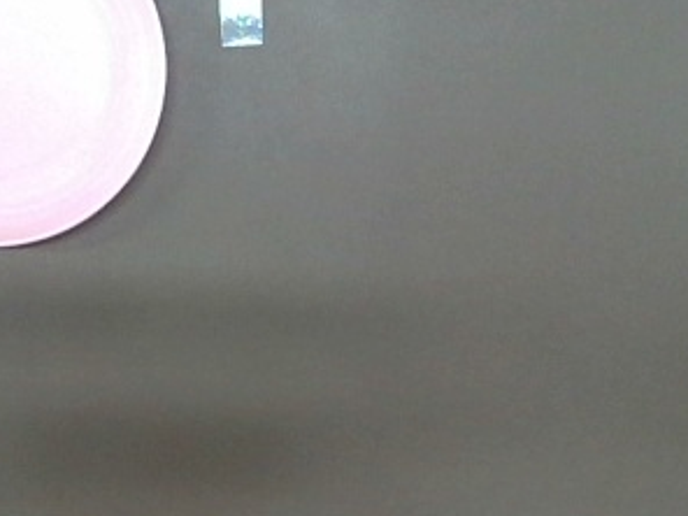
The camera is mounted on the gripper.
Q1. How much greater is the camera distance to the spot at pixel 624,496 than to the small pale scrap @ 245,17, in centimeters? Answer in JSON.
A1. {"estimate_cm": 8.6}

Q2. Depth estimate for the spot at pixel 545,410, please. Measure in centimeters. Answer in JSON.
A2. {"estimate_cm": 58.5}

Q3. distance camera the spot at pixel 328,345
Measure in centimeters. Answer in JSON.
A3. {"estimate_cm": 55.3}

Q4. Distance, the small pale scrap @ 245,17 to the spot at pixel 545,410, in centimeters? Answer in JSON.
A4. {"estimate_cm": 30.2}

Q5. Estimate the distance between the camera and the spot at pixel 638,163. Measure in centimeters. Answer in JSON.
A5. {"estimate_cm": 57.3}

